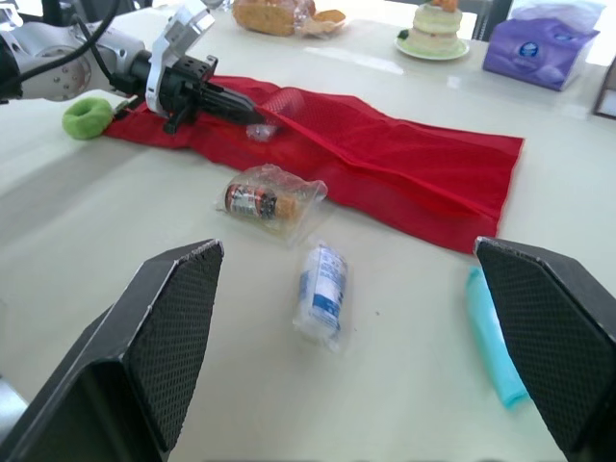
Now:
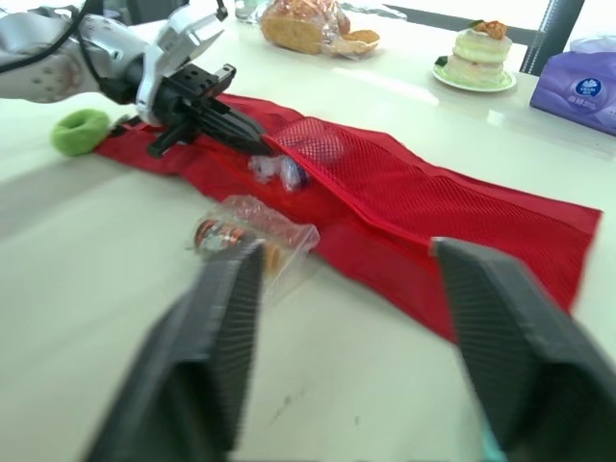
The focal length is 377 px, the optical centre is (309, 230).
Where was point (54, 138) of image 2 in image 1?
[67, 125]
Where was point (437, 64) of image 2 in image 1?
[399, 37]
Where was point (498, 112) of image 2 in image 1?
[456, 76]
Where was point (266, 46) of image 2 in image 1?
[239, 31]
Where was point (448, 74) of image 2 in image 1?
[410, 46]
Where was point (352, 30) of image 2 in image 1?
[318, 10]
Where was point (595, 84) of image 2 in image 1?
[534, 46]
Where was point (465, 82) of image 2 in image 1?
[425, 52]
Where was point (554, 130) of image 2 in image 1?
[504, 88]
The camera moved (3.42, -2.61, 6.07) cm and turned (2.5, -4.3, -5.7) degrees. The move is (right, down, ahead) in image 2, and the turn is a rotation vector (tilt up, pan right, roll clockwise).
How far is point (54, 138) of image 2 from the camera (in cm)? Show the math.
Match in image 1: (67, 125)
Lens distortion: small
With the camera's turn undone = (67, 125) rotated by (-2.5, 4.3, 5.7) degrees = (118, 126)
Shift in x = 118 − 54 = 64 px
Pixels from centre = 118 − 309 = -191 px
Depth = (focal length × move right − pixels from centre × move ahead) ÷ shift = (377 × 3.42 − (-191) × 6.07) ÷ 64 = (1289.34 − (-1159.37)) ÷ 64 = 2448.71 ÷ 64 = 38.3 cm
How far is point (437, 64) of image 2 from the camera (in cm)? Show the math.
Match in image 1: (399, 37)
Lens distortion: small
With the camera's turn undone = (399, 37) rotated by (-2.5, 4.3, 5.7) degrees = (445, 64)
Shift in x = 445 − 437 = 8 px, too small to triangulate
Estimated depth ≈ 56.0 cm
